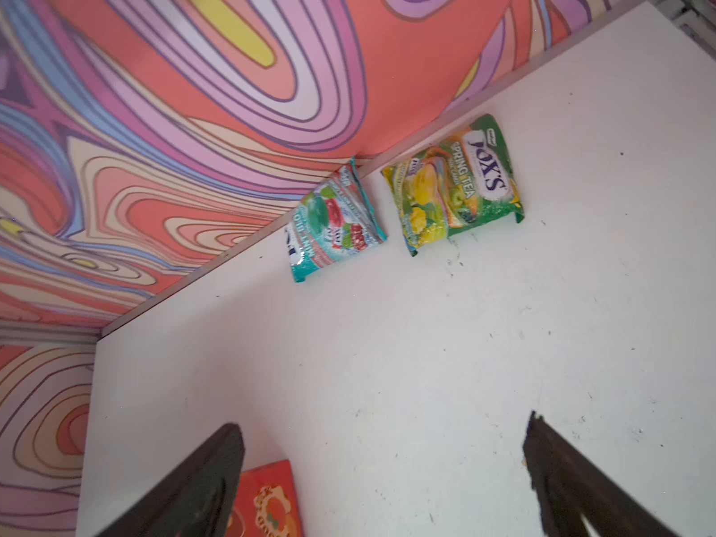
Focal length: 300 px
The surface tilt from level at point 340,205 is 21 degrees.
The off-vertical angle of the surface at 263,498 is 4 degrees.
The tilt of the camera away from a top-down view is 34 degrees.
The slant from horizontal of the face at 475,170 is 10 degrees.
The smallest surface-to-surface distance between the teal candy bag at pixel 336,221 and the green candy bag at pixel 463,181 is 0.034 m.
